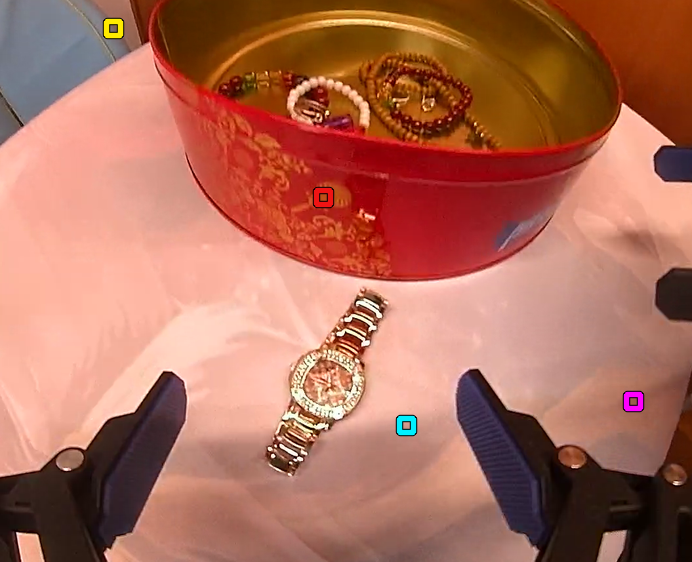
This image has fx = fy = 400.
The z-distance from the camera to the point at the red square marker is 5.8 inches.
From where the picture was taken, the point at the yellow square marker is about 18.0 inches away.
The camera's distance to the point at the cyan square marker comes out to 6.3 inches.
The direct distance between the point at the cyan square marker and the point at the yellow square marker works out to 26.1 inches.
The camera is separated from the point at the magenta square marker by 6.6 inches.
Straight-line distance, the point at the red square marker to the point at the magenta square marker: 7.5 inches.
